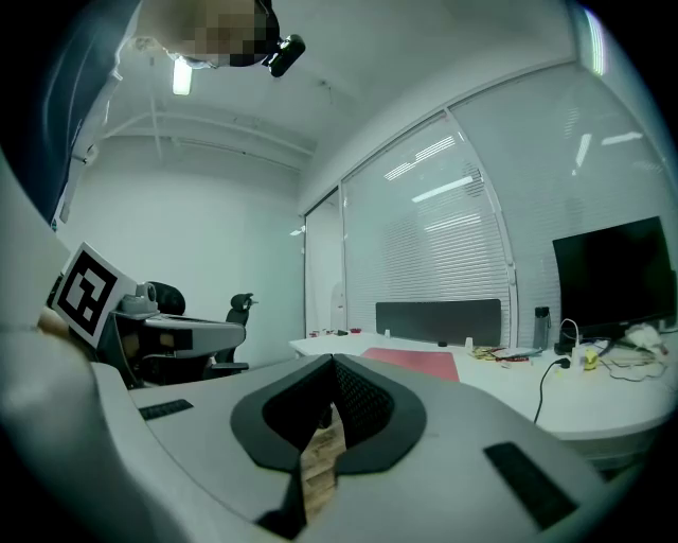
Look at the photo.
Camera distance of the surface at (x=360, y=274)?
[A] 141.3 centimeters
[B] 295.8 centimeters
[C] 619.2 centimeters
A
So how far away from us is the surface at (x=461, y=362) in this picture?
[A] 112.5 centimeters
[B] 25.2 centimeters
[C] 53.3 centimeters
C
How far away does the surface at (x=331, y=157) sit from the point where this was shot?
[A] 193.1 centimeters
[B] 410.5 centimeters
A
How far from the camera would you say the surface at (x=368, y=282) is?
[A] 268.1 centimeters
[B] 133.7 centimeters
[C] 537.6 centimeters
B
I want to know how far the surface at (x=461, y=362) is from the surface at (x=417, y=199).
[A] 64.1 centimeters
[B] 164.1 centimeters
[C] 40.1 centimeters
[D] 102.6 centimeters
D
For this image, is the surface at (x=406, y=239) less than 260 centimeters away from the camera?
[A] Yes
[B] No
A
